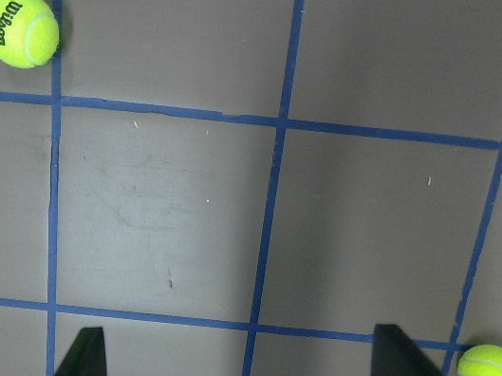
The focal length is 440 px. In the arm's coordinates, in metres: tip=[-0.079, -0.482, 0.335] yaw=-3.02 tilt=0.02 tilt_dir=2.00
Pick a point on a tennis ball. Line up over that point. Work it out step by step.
Tennis ball: pixel (20, 28)
Spot straight below the gripper: (221, 193)
Offset right in the picture ~ -0.176 m
Offset up in the picture ~ 0.158 m
Picture right, in the arm's axes = (cos(yaw), sin(yaw)) = (cos(-3.02), sin(-3.02)) = (-0.993, -0.121)
Picture up, in the arm's axes = (-sin(yaw), cos(yaw)) = (0.121, -0.993)
Move = offset right * picture right + offset up * picture up = -0.176 * (-0.993, -0.121) + 0.158 * (0.121, -0.993) = (0.194, -0.136) m
New position = tip + move = (-0.079, -0.482) + (0.194, -0.136) = (0.115, -0.618) m
Length of the move = sqrt(0.194**2 + (-0.136)**2) = 0.237 m
Lined up already (within 0.02 m)? 0.237 >= 0.02, so no
